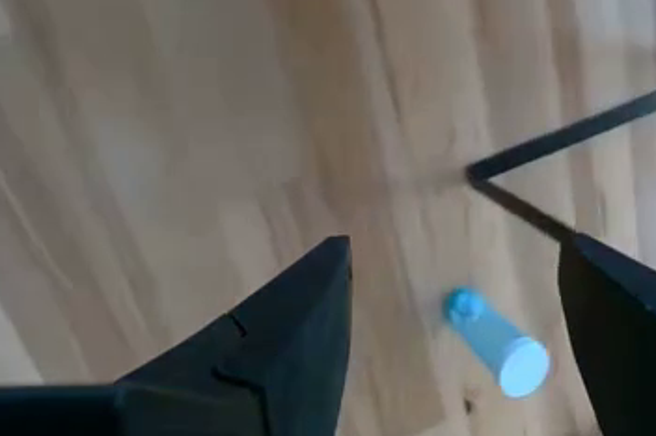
### Align with the blue bottle: left or right?
A. left
B. right
B

### In the direction the fingers point, how far is the blue bottle ahead of the jaws?
A. 76 millimetres
B. 42 millimetres
C. 136 millimetres
C

